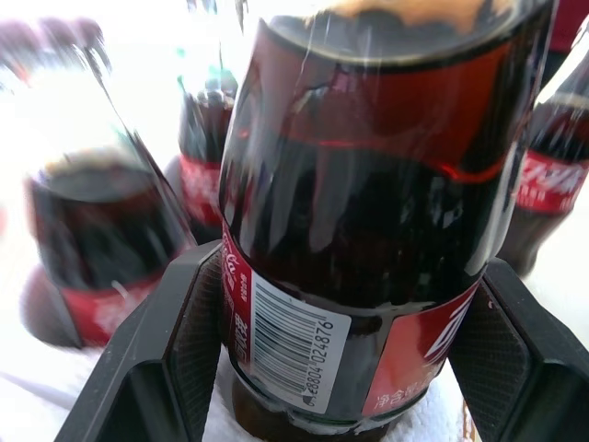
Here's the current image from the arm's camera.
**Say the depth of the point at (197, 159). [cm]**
Roughly 17.4 centimetres.

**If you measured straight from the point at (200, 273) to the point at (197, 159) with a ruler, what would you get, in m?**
Somewhere around 0.109 metres.

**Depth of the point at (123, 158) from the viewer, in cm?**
11.2 centimetres, roughly.

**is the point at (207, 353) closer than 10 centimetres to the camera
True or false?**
True

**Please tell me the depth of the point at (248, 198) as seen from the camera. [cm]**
Around 6.0 centimetres.

